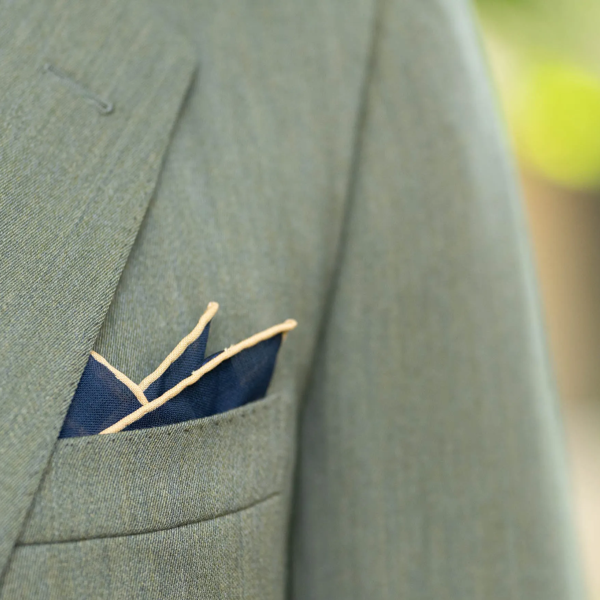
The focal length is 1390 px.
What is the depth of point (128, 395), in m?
0.368
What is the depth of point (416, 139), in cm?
43.3
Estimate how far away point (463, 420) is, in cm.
43.7
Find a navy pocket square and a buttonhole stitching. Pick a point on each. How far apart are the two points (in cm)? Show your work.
Navy pocket square: pixel (175, 384), depth ≈ 37.5 cm
Buttonhole stitching: pixel (81, 89), depth ≈ 39.2 cm
Gap across the image ≈ 8.8 cm
Depth gap = 39.2 − 37.5 = 1.7 cm
Straight-line distance = √(gap across the image² + depth gap²) = √(8.8² + 1.7²) = 9.0 cm
